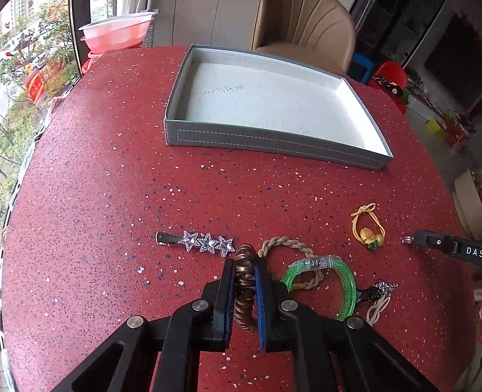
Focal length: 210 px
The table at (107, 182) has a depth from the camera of 17 centimeters.
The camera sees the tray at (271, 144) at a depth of 22 centimeters.
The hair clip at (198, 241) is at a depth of 16 centimeters.
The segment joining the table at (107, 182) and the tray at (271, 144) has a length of 17 centimeters.
